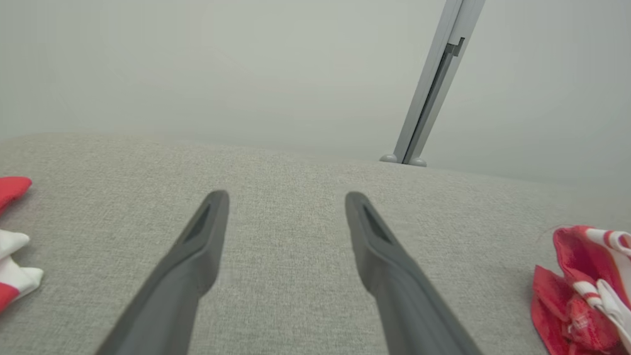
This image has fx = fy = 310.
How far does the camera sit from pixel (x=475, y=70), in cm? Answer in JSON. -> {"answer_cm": 63.1}
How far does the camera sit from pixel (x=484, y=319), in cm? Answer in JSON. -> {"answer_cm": 21.0}
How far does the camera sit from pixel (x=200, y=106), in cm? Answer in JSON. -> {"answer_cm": 64.6}
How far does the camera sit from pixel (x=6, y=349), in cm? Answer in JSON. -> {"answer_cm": 14.4}
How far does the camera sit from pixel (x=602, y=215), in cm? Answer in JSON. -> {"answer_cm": 37.0}
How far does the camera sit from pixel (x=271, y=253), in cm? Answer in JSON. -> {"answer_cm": 22.8}
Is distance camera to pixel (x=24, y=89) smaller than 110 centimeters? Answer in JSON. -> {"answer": true}
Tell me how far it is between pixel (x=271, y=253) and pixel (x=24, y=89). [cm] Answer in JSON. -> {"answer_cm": 75.0}
